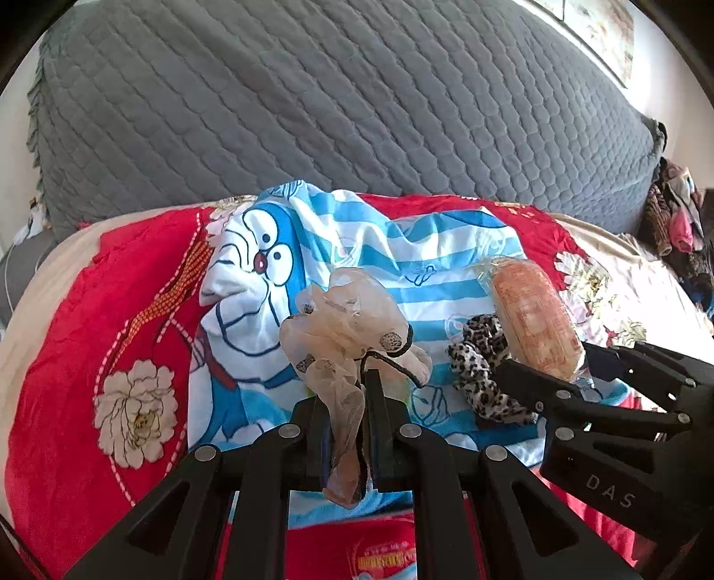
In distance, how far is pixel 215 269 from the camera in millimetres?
166

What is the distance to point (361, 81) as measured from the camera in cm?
34.5

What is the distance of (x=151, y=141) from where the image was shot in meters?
0.312

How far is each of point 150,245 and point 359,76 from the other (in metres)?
0.407

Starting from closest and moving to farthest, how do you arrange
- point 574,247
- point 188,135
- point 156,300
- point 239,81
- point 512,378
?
point 512,378 < point 156,300 < point 239,81 < point 188,135 < point 574,247

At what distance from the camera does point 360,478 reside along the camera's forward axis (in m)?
0.084

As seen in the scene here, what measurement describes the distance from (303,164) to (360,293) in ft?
1.295

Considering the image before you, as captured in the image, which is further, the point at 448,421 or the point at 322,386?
the point at 448,421

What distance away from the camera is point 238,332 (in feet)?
0.550

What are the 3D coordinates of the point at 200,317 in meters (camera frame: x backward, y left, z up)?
(-0.221, 0.137, -0.011)

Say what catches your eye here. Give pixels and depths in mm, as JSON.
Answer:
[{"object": "sheer beige scrunchie", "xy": [353, 312], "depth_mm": 112}]

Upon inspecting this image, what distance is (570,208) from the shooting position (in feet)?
1.900

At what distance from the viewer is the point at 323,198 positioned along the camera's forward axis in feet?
0.754

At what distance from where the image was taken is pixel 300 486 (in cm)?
6.4

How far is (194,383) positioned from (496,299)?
0.183 meters

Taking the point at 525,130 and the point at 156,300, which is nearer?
the point at 156,300

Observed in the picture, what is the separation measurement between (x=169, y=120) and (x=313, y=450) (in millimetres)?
511

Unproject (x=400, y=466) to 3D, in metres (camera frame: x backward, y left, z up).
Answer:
(-0.068, -0.013, -0.046)
